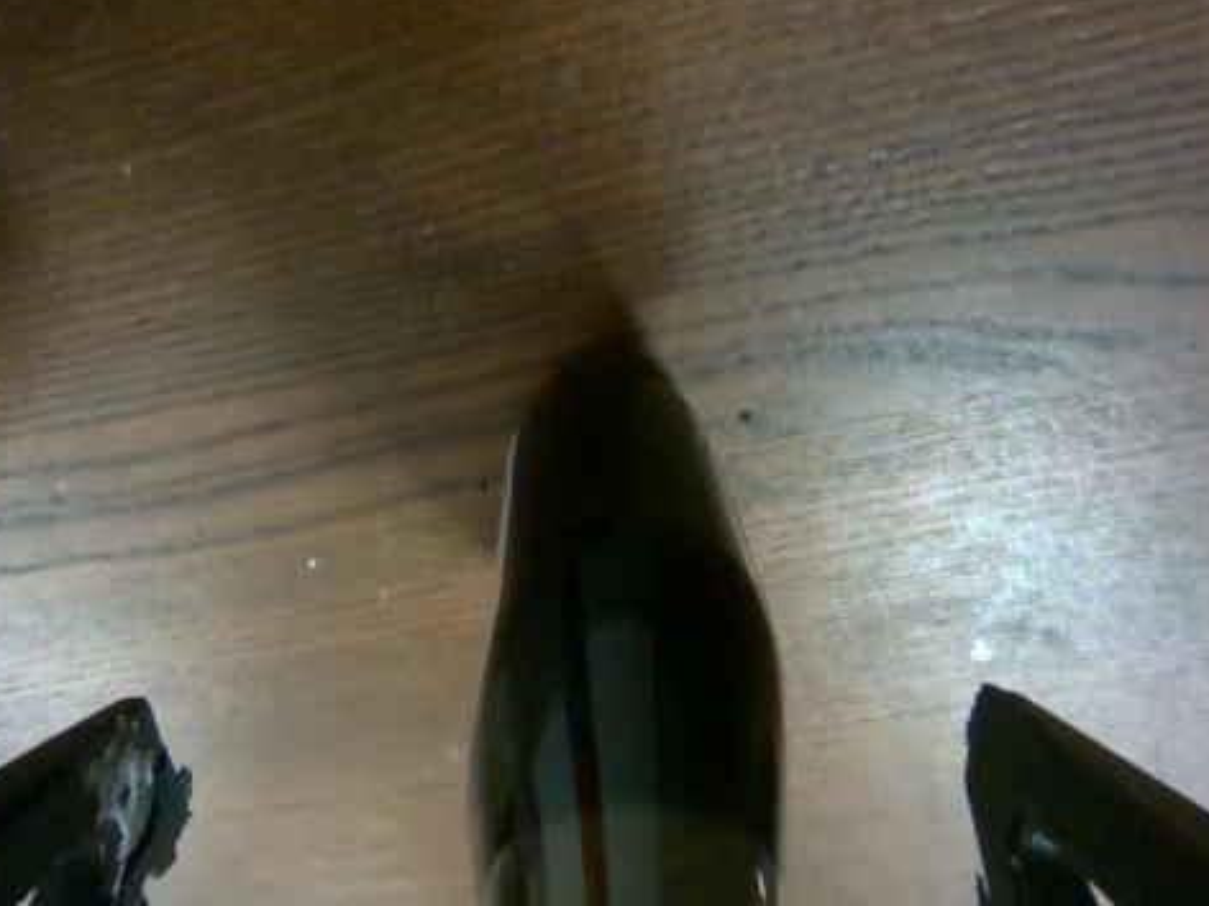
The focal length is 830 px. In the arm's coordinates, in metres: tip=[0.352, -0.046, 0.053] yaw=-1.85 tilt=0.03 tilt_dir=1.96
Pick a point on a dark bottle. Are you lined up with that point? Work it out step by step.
Dark bottle: pixel (628, 743)
Spot straight below the gripper: (541, 489)
Gap right in the image ~ 0.009 m
Gap up in the image ~ 0.014 m, after correcting for the viewing angle (in raw pixels, the point is below the landing spot)
Image right, in the arm's axes = (cos(yaw), sin(yaw)) = (cos(-1.85), sin(-1.85)) = (-0.276, -0.961)
Image up, in the arm's axes = (-sin(yaw), cos(yaw)) = (0.961, -0.276)
Move = gap right * image right + gap up * image up = 0.009 * (-0.276, -0.961) + 0.014 * (0.961, -0.276) = (0.011, -0.013) m
Goal = tip + move = (0.352, -0.046) + (0.011, -0.013) = (0.363, -0.059) m
Distance to move = sqrt(0.011**2 + (-0.013)**2) = 0.017 m
Lined up (within 0.02 m)? 0.017 < 0.02, so yes
